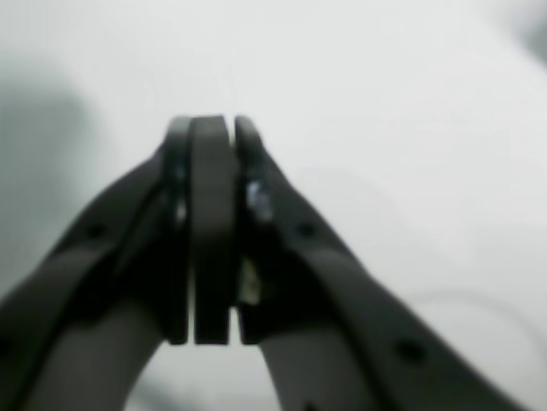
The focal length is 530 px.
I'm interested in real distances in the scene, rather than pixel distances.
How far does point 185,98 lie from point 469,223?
10.1cm

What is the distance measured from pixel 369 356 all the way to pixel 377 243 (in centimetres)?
11.8

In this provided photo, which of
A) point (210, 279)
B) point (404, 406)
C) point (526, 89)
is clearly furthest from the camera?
point (526, 89)

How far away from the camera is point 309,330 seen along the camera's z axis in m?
0.08

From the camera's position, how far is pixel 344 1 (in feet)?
0.55

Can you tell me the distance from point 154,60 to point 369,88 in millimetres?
74

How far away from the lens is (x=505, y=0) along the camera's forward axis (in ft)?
0.53

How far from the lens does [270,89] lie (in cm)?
17.7

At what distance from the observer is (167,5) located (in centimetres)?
17.6

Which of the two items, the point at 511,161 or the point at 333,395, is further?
the point at 511,161

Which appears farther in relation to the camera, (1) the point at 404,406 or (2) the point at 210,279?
(2) the point at 210,279

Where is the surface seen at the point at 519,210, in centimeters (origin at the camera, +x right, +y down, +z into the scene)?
(7.4, 0.1, 17.3)

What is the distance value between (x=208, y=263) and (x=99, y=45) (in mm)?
123

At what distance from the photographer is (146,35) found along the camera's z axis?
18.0cm

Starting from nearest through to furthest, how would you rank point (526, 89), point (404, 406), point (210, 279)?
point (404, 406) < point (210, 279) < point (526, 89)

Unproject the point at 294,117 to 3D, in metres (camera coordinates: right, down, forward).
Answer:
(0.007, -0.030, 0.178)

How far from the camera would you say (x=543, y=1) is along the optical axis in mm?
159

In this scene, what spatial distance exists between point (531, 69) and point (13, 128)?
0.18 meters

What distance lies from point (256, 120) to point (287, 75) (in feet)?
0.06

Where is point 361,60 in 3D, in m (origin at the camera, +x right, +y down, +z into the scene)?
(0.027, -0.047, 0.171)

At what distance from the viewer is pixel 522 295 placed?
0.18 m

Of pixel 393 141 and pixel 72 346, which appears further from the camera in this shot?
pixel 393 141

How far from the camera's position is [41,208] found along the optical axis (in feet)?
0.66
